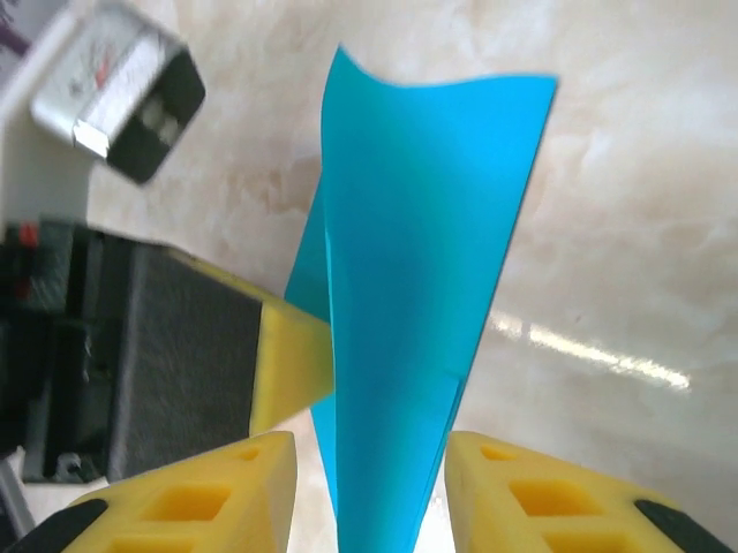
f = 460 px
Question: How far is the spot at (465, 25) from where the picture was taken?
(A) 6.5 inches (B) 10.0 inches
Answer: A

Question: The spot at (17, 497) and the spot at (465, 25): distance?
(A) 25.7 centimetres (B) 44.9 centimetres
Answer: B

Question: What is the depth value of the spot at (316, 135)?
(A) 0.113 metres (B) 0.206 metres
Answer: B

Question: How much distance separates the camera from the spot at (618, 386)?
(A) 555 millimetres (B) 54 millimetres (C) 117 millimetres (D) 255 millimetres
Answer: C

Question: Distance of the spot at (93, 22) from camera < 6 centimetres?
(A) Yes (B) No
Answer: B

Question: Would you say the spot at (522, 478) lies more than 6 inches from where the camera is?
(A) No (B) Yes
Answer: A

